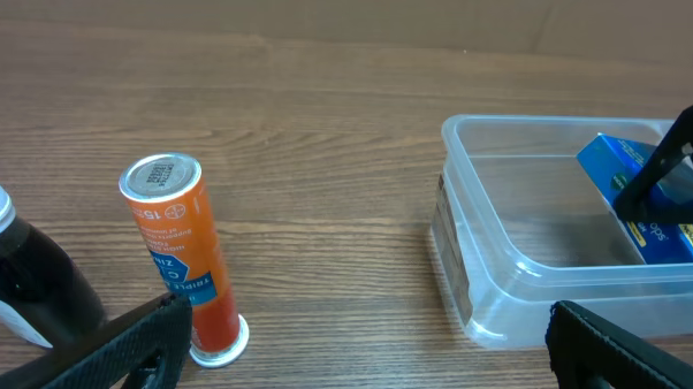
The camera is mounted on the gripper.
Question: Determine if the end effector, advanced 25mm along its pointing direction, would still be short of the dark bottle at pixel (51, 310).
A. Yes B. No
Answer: A. Yes

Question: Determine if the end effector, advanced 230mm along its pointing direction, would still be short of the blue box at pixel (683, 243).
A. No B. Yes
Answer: A. No

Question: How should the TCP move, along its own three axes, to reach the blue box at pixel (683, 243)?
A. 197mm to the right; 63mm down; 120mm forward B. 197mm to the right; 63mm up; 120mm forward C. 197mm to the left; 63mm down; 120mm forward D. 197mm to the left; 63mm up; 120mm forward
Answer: A. 197mm to the right; 63mm down; 120mm forward

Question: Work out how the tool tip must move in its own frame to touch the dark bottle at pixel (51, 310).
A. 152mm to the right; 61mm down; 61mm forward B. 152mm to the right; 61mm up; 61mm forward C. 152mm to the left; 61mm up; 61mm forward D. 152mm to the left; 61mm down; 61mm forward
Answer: D. 152mm to the left; 61mm down; 61mm forward

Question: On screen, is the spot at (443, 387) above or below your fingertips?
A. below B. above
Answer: A. below

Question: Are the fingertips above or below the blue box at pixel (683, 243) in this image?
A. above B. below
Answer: B. below

